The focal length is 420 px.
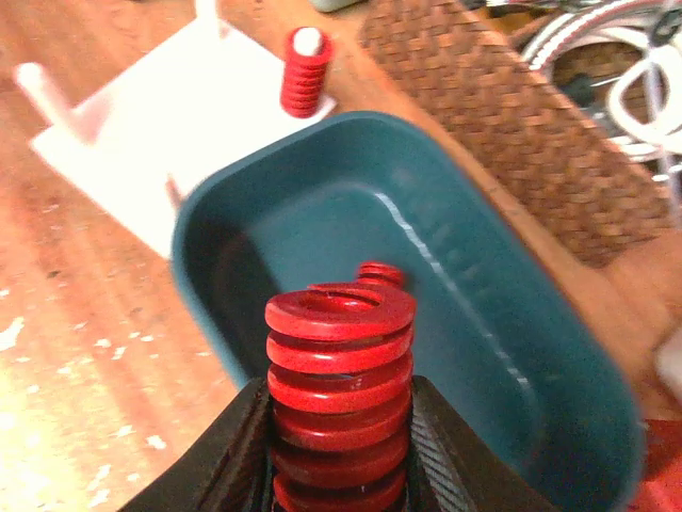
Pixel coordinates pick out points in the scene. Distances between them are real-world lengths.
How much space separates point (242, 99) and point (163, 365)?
0.595ft

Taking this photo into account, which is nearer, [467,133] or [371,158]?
[371,158]

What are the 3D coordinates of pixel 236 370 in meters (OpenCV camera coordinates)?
(-0.044, 0.051, 0.181)

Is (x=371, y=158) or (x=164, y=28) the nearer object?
(x=371, y=158)

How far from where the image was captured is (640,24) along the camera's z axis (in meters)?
0.254

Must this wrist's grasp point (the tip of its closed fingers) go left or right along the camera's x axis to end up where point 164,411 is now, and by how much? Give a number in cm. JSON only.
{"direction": "left", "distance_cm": 9.7}

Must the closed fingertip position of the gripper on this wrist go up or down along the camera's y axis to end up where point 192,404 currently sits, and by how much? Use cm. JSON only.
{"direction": "down", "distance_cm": 5.2}

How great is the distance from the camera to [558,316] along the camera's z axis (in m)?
0.226

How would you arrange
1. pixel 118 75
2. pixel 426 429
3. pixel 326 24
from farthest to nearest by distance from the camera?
pixel 326 24 > pixel 118 75 > pixel 426 429

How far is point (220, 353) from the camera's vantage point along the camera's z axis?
18.2 cm

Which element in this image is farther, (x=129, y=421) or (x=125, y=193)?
(x=125, y=193)

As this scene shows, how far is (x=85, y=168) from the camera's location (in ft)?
0.824

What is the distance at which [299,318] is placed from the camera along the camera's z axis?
2.98 inches

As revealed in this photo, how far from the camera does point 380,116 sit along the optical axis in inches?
9.44

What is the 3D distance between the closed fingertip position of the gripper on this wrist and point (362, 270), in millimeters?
164

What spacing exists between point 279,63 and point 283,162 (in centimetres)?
11.4

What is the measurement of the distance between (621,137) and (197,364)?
11.47 inches

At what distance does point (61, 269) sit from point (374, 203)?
0.200m

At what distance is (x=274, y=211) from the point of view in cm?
26.8

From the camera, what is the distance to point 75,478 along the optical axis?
210mm

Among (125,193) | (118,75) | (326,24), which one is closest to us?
(125,193)

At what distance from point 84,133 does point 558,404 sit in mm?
332

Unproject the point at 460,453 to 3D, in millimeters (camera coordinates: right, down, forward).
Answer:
(18, 29, 60)

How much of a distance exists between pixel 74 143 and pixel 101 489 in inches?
7.77

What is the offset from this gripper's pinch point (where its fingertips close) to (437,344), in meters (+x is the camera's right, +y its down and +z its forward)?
(0.063, 0.025, 0.170)

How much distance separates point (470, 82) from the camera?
0.903 feet

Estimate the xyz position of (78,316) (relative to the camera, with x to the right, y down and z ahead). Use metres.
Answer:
(-0.149, 0.036, 0.236)
